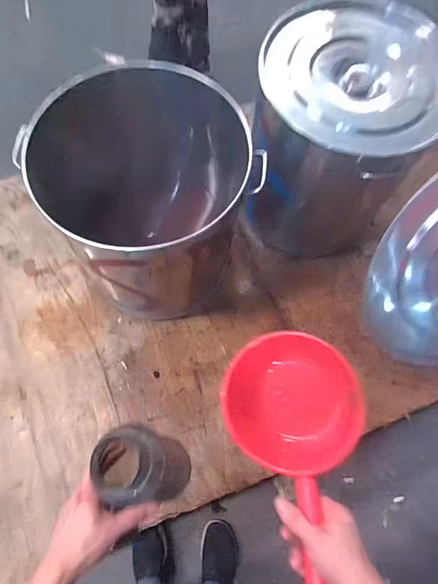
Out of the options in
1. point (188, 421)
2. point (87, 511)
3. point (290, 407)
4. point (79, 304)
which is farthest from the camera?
point (79, 304)

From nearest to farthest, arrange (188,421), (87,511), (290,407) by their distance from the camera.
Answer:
(87,511) → (290,407) → (188,421)

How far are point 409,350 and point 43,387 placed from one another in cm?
99.0

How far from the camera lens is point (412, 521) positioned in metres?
1.25

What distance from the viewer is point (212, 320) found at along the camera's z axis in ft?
3.88

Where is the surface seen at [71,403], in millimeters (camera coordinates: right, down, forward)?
(-433, 333, 1066)

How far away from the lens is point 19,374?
1083mm

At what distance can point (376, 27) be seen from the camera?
3.059ft

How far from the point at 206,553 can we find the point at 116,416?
498 mm

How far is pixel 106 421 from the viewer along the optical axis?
1.06 m

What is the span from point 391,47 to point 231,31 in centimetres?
164.2

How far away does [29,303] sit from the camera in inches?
46.41

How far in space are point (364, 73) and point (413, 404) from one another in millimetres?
897

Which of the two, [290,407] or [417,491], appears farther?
[417,491]

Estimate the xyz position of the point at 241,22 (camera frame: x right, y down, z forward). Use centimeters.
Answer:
(12.1, -149.5, 228.7)

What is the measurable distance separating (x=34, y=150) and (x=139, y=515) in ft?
2.44

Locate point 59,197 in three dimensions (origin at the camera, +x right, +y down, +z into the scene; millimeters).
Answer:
(-356, -204, 850)

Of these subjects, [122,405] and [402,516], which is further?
[402,516]

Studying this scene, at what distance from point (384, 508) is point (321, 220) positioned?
0.99 m

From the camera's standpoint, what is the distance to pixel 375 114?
3.081 feet

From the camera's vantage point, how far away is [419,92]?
0.94 meters

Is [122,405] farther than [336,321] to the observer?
No

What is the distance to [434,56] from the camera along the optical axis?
963 millimetres
